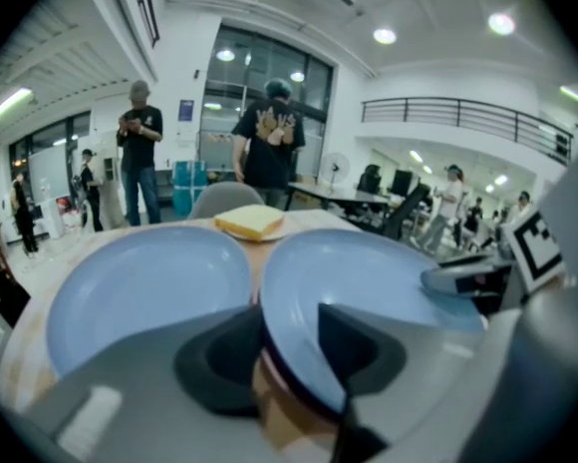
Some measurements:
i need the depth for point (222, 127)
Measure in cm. 274.1 cm
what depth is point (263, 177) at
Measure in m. 0.984 m
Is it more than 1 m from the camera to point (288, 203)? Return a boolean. true
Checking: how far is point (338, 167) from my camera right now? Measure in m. 3.530 m
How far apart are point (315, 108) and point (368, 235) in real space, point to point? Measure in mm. 4959 mm
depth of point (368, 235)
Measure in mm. 185 mm
